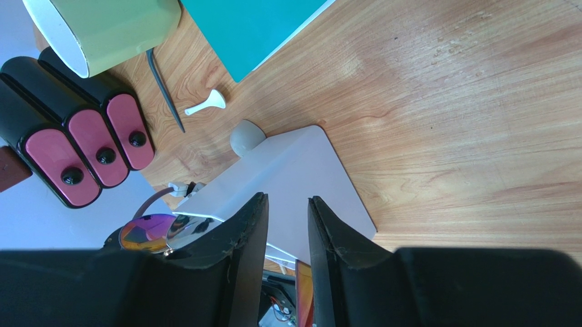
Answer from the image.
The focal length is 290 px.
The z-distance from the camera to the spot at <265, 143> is 32 centimeters.
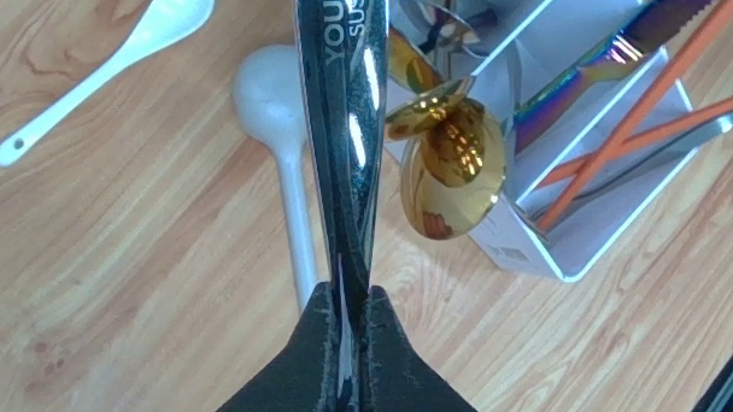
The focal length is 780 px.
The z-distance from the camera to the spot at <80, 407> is 36 centimeters.
